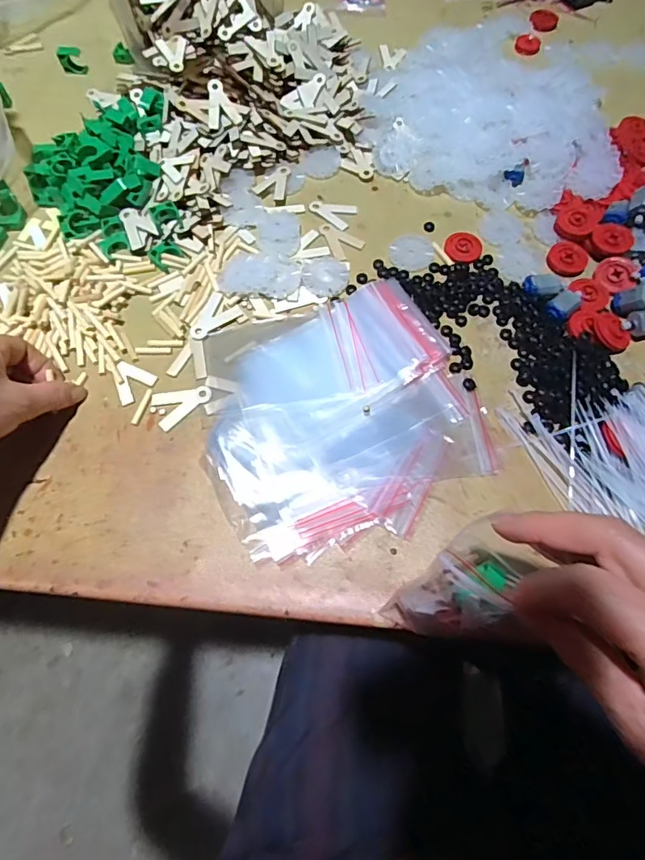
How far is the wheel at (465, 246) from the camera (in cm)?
44.2
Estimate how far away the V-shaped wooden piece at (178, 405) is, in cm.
37.9
